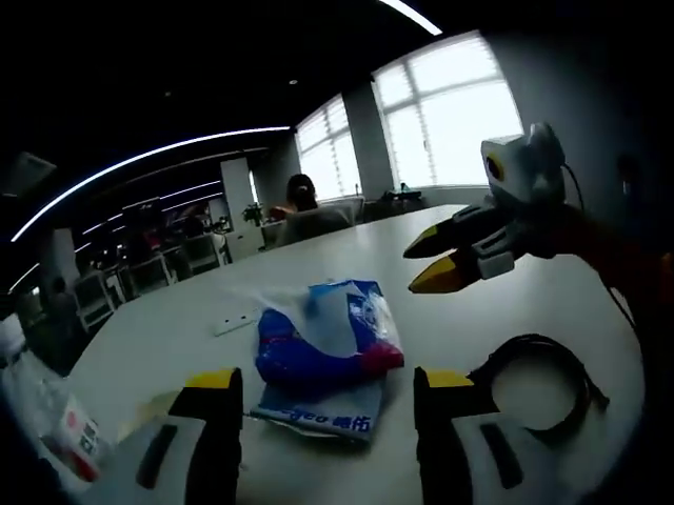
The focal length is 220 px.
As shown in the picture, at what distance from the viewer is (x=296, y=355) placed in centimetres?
18.4

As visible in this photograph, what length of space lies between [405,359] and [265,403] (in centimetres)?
15.0

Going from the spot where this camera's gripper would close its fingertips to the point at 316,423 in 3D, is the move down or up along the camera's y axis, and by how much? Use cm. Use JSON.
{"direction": "down", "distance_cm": 6.7}

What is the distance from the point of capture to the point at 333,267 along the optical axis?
0.576m

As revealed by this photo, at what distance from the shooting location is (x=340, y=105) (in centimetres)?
310.4

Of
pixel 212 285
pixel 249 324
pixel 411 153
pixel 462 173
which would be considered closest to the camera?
pixel 249 324

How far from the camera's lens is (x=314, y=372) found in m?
0.178

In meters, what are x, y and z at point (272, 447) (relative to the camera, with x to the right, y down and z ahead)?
(-0.051, 0.151, 0.136)

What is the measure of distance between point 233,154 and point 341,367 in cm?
589.9

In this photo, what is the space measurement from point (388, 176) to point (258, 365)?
3.068 metres

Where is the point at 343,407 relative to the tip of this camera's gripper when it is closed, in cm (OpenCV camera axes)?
(1.1, 6.6, 3.4)

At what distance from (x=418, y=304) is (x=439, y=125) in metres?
2.526

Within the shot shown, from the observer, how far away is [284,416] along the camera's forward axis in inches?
5.67

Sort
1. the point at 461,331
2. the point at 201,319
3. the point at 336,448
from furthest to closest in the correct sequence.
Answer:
the point at 201,319
the point at 461,331
the point at 336,448

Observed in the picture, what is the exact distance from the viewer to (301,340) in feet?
0.635

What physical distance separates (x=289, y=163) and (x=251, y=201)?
4.346 ft

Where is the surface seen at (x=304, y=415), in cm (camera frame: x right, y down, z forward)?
(-2.3, 11.7, 14.7)

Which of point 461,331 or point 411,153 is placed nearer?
point 461,331

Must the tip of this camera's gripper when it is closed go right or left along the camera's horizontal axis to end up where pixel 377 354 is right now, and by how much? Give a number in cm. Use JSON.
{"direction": "right", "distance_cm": 3.9}

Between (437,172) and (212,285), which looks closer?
(212,285)

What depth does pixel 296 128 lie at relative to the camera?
4.465 m

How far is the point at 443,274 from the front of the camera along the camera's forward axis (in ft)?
0.571

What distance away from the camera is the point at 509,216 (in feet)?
0.542

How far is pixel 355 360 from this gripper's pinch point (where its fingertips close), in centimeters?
6.0

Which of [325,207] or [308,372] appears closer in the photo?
[308,372]

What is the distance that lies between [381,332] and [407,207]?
2352 mm

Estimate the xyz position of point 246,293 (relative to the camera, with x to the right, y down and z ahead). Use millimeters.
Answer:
(-207, 63, 505)
